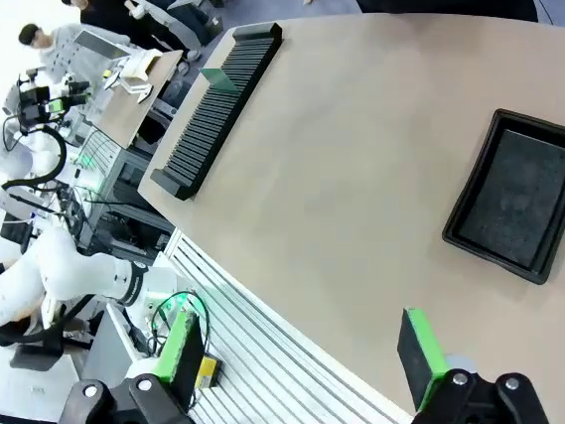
**How far back from the lens is the spot at pixel column 470, row 39 (metres)? A rough figure will do. Leave out the unit.**
0.5

**If I drew a straight line from the spot at pixel column 503, row 124 to the spot at pixel column 470, row 39, how long would it be (metres)? A rough figure will do. Leave out the unit.**
0.2

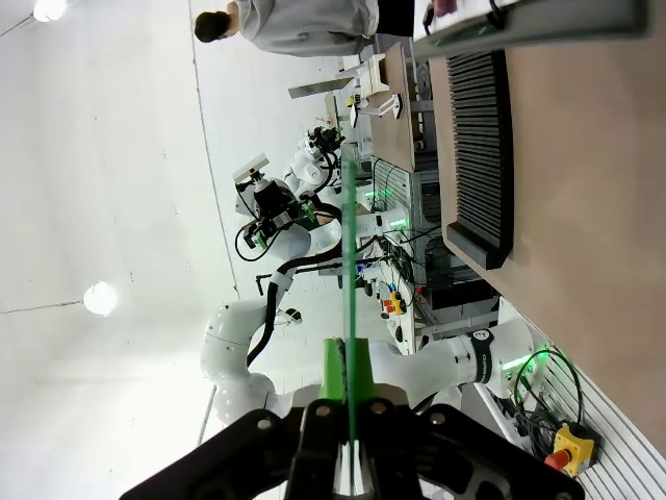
**How far back from the lens is the spot at pixel column 174, row 81 (metres)? A rough figure will do. Leave out the unit.**
4.0

**If I drew a straight line from the spot at pixel column 123, row 263 to the spot at pixel column 74, row 33, how long would it be (metres)? A rough figure will do. Leave out the unit.**
3.3

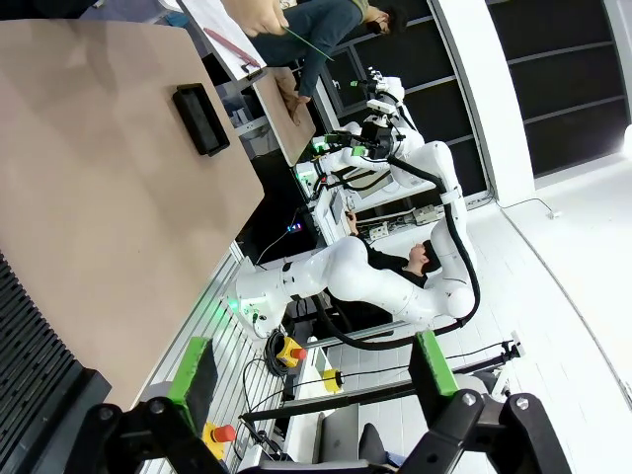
**How far back from the lens is the spot at pixel column 560, row 258 (metres)? A rough figure will do. Leave out the unit.**
3.2

**If I drew a straight line from the spot at pixel column 546, row 93 to the spot at pixel column 559, row 242, how long would it be (metres)? A rough figure will do. Leave out the unit.**
2.2

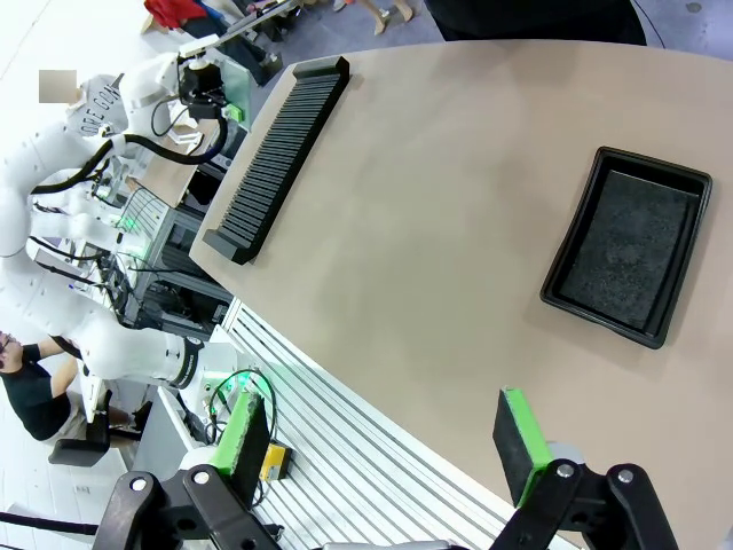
**How far back from the lens is the spot at pixel column 472, row 94 (metres)? A rough figure will do. Leave out the unit.**
0.6

**If I drew a straight line from the spot at pixel column 463, row 435 to the spot at pixel column 183, row 353, how long would it be (metres)? A rough figure will do. Leave out the unit.**
0.7

